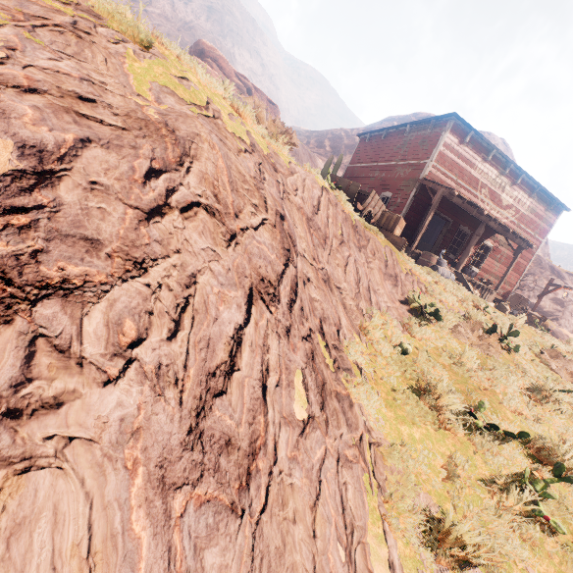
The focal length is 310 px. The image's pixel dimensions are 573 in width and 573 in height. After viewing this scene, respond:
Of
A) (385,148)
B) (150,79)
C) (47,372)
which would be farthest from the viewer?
(385,148)

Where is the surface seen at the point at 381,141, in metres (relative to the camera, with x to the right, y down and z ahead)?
(5.74, -8.78, 19.27)

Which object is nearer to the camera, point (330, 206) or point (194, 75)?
point (194, 75)

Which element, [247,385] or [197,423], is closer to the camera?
[197,423]

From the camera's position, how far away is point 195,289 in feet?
6.63

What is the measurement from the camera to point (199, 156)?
2679 millimetres

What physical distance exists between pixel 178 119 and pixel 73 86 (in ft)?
2.61

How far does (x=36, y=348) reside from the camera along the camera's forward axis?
124 centimetres

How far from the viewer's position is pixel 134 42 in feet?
11.7

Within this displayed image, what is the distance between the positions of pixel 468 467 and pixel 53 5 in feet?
21.3

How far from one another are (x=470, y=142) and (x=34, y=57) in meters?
17.6

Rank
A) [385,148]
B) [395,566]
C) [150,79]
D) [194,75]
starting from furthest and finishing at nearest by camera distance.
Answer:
[385,148]
[194,75]
[150,79]
[395,566]

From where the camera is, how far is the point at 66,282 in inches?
56.2

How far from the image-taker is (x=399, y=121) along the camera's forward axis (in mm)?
62604

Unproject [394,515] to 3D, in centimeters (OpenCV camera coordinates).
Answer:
(95, 202, 275)

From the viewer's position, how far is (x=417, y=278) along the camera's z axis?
8853 millimetres

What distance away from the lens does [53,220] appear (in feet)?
4.98

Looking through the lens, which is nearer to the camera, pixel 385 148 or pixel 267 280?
pixel 267 280

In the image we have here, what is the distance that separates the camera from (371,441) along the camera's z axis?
324cm

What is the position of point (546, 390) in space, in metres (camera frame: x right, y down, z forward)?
(5.13, 2.06, 6.25)

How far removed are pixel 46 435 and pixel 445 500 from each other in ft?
11.7

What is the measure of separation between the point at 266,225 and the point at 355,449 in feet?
7.81

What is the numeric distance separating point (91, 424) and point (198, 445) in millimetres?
558
